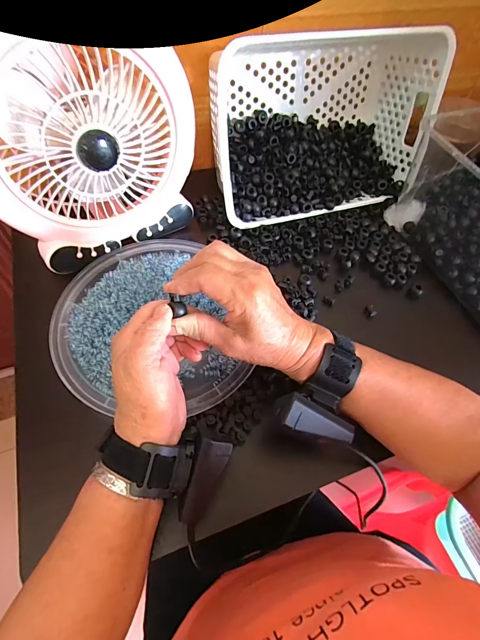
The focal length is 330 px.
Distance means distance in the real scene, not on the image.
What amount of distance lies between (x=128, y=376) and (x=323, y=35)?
51.5 cm

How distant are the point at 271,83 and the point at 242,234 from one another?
0.221 metres

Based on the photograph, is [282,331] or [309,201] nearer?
[282,331]

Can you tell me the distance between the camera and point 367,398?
0.958ft

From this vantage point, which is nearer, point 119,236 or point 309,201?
point 119,236

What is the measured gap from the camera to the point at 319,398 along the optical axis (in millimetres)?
297

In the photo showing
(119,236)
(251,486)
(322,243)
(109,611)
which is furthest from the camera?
(322,243)

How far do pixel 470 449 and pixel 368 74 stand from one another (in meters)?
0.537

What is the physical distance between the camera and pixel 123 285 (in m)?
0.386

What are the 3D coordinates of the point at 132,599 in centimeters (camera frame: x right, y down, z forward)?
(-7.8, 20.3, 24.1)

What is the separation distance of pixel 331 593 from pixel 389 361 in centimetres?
18.5

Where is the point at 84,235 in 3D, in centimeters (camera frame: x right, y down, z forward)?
(-18.9, -10.2, 40.3)

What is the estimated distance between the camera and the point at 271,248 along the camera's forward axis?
0.463 metres

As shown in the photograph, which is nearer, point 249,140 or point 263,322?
point 263,322

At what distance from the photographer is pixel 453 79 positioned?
647 mm

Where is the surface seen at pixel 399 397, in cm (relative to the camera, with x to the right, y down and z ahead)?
(13.9, 6.8, 29.1)

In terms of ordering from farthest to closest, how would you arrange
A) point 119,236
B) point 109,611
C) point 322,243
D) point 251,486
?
point 322,243
point 119,236
point 251,486
point 109,611

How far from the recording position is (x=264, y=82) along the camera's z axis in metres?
0.468

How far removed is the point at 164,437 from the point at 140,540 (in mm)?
77

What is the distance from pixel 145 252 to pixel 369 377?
307mm

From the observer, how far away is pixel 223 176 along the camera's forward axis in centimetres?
41.8

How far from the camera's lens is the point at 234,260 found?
0.275m

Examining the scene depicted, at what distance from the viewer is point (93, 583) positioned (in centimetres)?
21.7
